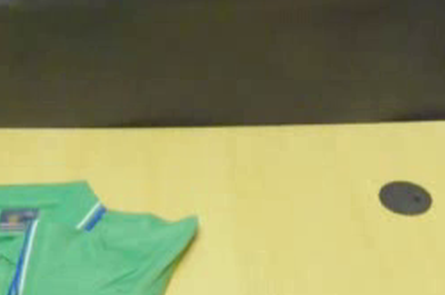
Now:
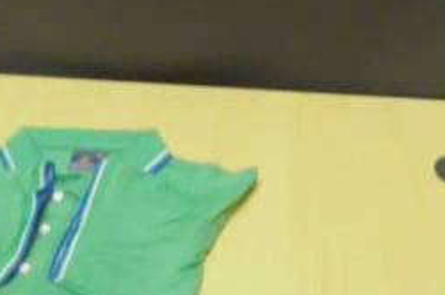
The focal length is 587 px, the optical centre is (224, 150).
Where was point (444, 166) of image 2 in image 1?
[388, 193]
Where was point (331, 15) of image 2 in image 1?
[258, 45]
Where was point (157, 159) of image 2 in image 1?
[90, 213]
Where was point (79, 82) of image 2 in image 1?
out of view
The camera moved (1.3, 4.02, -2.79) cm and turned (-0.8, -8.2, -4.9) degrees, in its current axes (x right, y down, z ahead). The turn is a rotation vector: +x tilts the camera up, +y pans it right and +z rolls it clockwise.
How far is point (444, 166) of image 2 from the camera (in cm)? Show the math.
Same point in image 1: (388, 193)
Lens distortion: too large to triangulate
Depth: about 53.4 cm
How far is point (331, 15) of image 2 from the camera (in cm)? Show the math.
Same point in image 1: (258, 45)
Lens distortion: too large to triangulate
Depth: about 58.1 cm
